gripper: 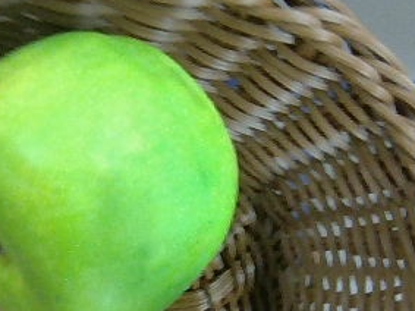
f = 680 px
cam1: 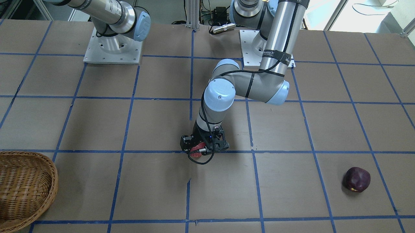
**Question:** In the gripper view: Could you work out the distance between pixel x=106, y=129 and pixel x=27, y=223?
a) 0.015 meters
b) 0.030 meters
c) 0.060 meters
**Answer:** b) 0.030 meters

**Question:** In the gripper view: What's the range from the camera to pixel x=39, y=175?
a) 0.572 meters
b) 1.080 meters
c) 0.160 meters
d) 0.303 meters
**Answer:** c) 0.160 meters

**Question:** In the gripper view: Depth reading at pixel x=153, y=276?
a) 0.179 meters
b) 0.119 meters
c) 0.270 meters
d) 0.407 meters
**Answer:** a) 0.179 meters

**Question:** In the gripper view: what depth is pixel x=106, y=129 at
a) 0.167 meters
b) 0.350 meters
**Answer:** a) 0.167 meters

